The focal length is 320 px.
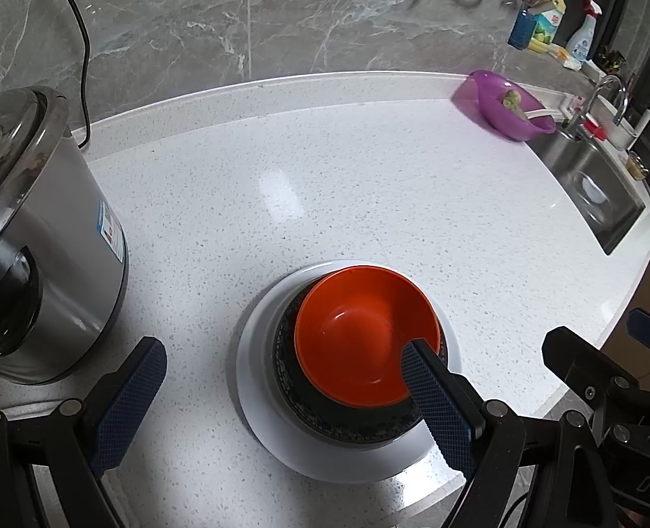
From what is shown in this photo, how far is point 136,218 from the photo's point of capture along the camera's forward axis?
28.8 centimetres

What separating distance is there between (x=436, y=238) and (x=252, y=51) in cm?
34.2

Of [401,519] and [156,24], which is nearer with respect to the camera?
[401,519]

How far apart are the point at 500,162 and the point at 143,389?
1.759 feet

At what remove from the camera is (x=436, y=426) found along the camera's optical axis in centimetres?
8.4

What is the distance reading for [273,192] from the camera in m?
0.327

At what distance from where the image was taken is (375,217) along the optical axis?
319 mm

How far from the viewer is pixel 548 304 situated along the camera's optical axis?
0.957 feet

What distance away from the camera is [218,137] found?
15.08 inches

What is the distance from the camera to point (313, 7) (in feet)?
1.095

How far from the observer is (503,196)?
1.230ft

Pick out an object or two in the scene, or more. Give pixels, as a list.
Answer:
- orange bowl (364,331)

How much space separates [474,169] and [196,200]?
1.230 feet

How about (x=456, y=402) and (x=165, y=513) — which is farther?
(x=165, y=513)

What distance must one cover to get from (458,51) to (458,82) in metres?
0.073

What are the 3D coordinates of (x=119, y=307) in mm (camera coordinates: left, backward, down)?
(174, -223, 37)

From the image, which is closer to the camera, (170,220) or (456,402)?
(456,402)

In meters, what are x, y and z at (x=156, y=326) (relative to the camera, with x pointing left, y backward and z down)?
(0.138, -0.228, 0.052)
